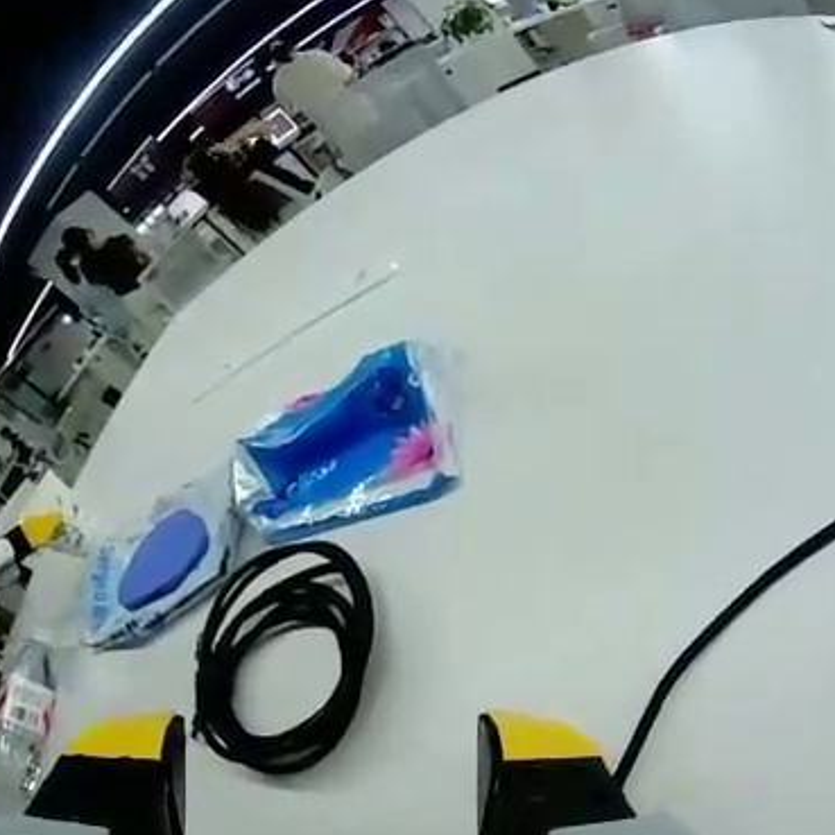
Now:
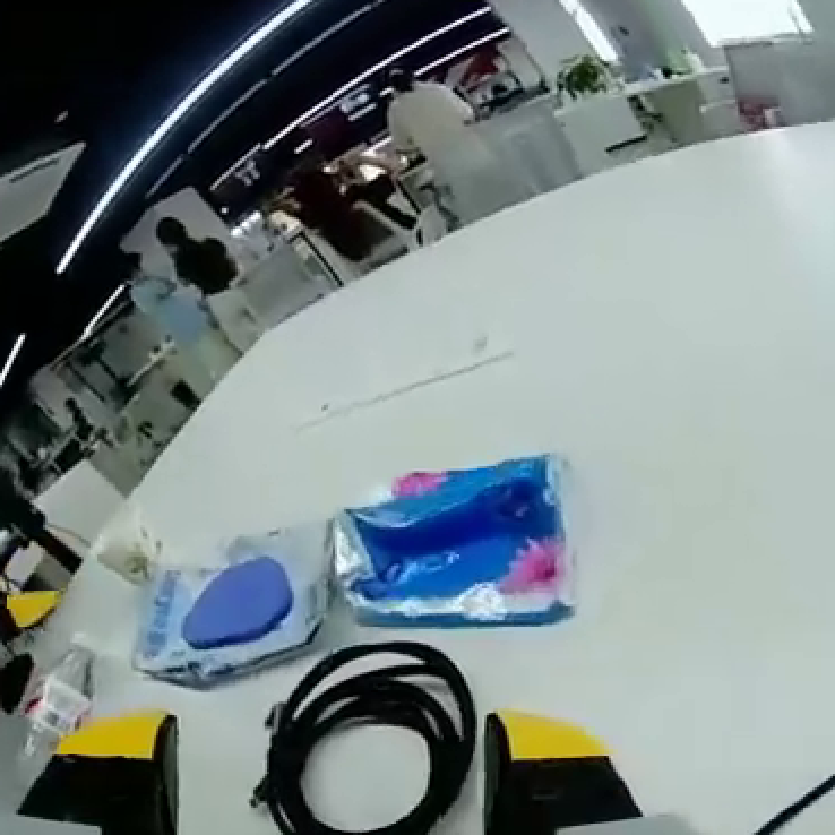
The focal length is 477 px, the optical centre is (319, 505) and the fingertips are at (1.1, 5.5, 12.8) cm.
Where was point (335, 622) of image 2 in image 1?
[245, 548]
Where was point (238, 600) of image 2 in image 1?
[163, 555]
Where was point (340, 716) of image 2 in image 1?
[257, 631]
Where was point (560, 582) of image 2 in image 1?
[440, 459]
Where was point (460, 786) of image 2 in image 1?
[365, 666]
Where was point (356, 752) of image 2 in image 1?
[274, 660]
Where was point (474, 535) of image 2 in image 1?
[358, 436]
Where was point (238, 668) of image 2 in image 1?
[167, 615]
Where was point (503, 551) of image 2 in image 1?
[384, 443]
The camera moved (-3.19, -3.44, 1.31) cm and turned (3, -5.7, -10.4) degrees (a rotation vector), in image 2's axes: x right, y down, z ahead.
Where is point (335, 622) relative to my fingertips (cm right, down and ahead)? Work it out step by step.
Match in image 1: (245, 548)
Lens distortion: small
With the camera's turn undone = (245, 548) rotated by (-3, 5.7, 10.4) degrees = (284, 563)
Shift in y = 563 - 622 = -59 px
Pixels from centre = 563 - 505 = 58 px
Depth = (focal length * move down - pixels from centre * move ahead) / shift = (477 * (-3.44) - 58 * 1.31) / (-59) = (-1640.88 - 75.98) / (-59) = -1716.86 / (-59) = 29.1 cm
Right of the camera = (x - centre x) * depth / focal length = (335 - 319) * 29.1 / 477 = 1.0 cm
Down from the camera = (y - centre y) * depth / focal length = (622 - 505) * 29.1 / 477 = 7.1 cm
Offset = (right, down, depth) - fingertips = (1.0, 7.1, 29.1) - (1.1, 5.5, 12.8) = (-0.1, 1.6, 16.3) cm
Would closing now pinch that exact spot? no
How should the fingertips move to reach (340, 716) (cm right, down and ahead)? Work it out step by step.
Match in image 1: (257, 631)
Lens distortion: too large to triangulate
Depth by eye: about 22.5 cm
Right of the camera: about 1.1 cm
Down from the camera: about 10.7 cm
Offset = (right, down, depth) - fingertips = (1.1, 10.7, 22.5) - (1.1, 5.5, 12.8) = (0.0, 5.2, 9.7) cm
Would closing now pinch that exact spot? no
